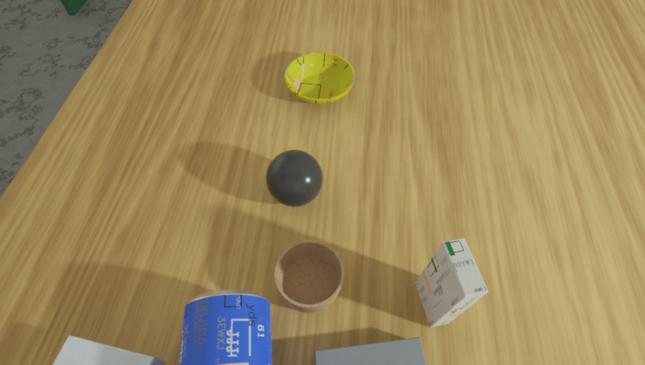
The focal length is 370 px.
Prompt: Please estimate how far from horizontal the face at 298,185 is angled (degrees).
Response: 48°

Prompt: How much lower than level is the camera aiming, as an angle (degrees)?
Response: 57°

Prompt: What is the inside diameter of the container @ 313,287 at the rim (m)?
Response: 0.05 m

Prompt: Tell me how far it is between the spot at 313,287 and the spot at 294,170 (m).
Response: 0.11 m

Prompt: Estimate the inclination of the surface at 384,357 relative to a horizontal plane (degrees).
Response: 0°

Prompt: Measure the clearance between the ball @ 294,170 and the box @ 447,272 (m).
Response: 0.12 m

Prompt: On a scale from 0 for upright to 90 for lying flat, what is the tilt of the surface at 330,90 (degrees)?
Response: 90°

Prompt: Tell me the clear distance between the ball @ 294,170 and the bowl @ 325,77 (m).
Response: 0.09 m

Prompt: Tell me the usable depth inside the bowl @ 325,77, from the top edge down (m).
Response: 0.02 m

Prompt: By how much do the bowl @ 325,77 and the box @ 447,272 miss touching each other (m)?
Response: 0.23 m

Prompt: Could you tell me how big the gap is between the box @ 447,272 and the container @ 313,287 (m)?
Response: 0.07 m

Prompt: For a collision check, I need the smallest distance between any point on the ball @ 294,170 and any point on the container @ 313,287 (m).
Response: 0.04 m

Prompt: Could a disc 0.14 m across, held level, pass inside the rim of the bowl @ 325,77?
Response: no

